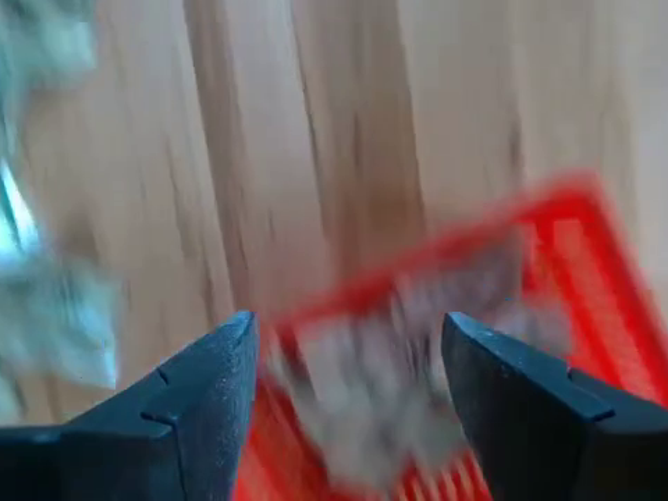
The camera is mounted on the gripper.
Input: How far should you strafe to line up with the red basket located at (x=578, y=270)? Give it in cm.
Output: right by 8.5
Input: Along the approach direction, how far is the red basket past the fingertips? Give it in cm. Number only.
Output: 5.5
